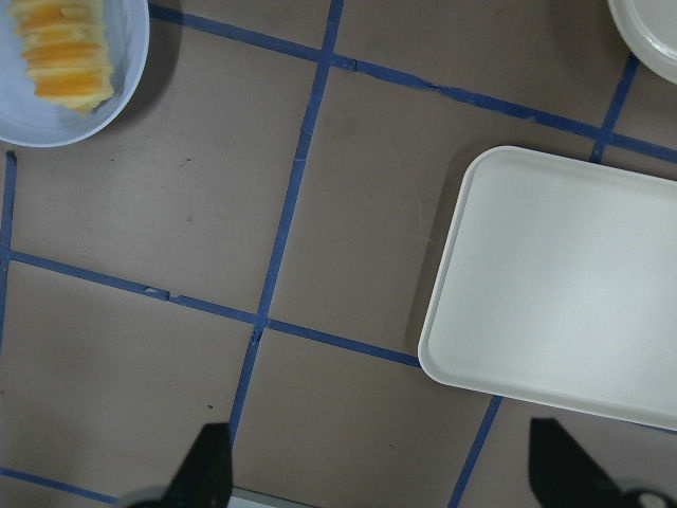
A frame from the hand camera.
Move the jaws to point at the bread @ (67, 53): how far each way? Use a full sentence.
The sideways and vertical offset from the gripper's axis to the bread @ (67, 53) is 215 millimetres to the left and 183 millimetres up.
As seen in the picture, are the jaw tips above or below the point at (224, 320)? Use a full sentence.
The jaw tips appear below the point at (224, 320) in the picture.
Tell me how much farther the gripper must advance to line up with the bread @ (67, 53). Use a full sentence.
In the gripper's forward direction, the gap from the tips to the bread @ (67, 53) measures 224 millimetres.
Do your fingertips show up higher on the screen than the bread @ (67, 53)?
No.
